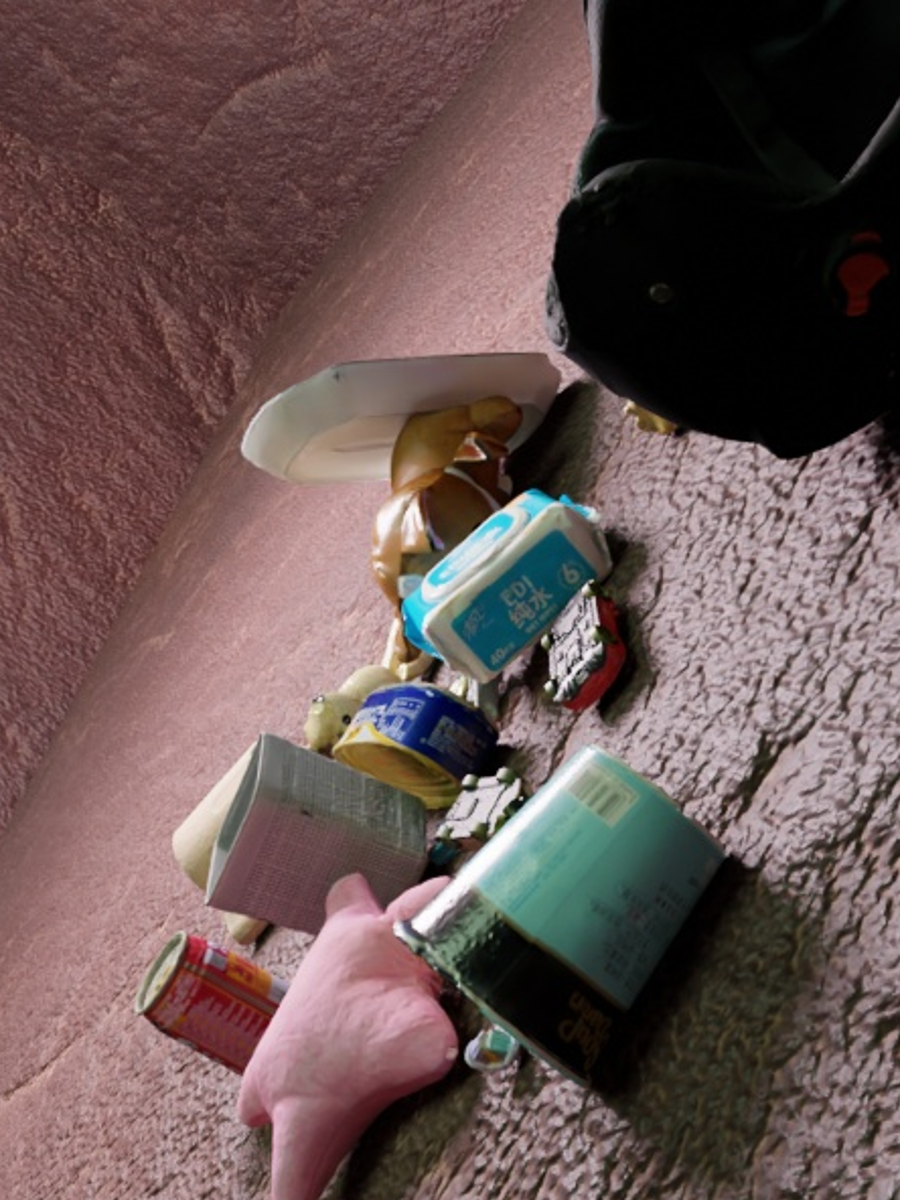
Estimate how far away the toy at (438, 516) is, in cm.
133.6
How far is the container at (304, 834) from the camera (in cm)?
113.7
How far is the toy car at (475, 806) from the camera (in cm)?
104.3
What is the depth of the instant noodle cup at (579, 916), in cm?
80.8
